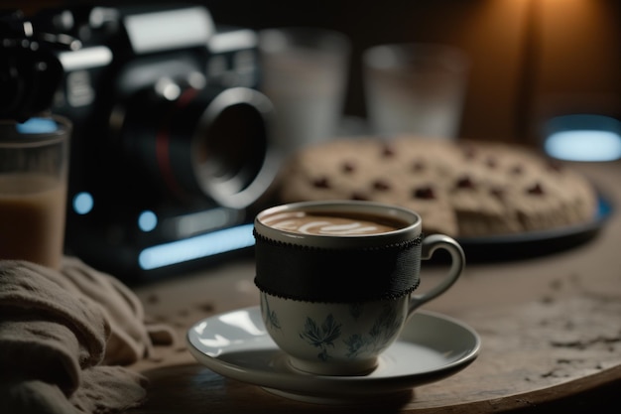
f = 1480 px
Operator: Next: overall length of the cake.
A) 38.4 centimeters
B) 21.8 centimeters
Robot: B
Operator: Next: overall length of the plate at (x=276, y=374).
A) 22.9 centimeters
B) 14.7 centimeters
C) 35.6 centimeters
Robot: B
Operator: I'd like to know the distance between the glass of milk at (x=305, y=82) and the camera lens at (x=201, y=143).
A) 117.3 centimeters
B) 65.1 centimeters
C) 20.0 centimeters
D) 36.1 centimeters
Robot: C
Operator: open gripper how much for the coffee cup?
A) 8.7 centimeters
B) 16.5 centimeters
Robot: A
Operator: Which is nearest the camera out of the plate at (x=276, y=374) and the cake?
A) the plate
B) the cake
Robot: A
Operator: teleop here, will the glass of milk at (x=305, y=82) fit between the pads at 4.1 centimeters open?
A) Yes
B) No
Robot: B
